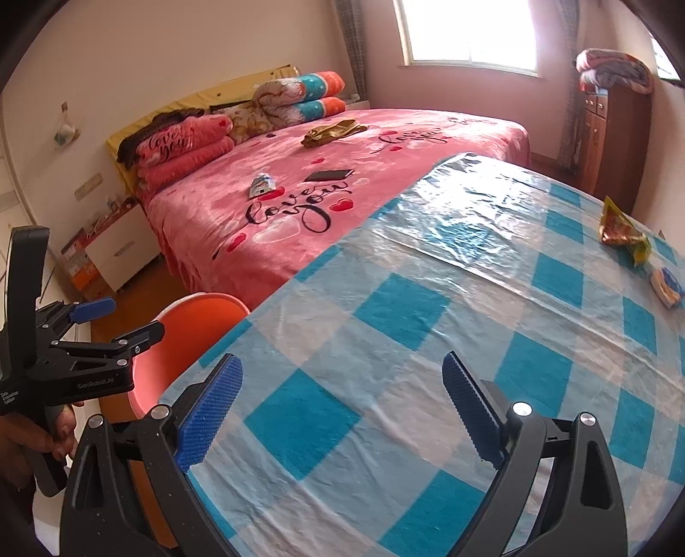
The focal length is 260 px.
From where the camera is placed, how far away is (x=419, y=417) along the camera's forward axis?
137 mm

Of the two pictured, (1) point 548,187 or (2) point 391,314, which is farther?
(1) point 548,187

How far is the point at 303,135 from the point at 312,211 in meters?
1.019

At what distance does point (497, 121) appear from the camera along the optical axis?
1.159m

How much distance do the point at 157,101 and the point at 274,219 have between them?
6.547 ft

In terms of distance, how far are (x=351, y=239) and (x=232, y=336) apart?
0.147 meters

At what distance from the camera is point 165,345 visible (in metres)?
0.350

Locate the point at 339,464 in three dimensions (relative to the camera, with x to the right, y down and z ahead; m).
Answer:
(-0.003, 0.102, 0.125)

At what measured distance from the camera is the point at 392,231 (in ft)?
0.872

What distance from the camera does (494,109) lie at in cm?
182.2

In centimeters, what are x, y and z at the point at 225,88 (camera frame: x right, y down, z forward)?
(-102.9, -169.0, 163.9)

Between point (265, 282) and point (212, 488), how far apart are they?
0.336 meters

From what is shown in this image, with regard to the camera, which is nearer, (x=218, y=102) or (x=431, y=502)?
(x=431, y=502)

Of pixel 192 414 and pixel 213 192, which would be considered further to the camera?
pixel 213 192

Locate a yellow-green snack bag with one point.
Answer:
[623, 232]

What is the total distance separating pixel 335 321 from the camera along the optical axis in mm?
198

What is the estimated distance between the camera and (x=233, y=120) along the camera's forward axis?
1.532 m

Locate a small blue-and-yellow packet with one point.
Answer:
[667,286]

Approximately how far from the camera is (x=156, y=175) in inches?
46.51
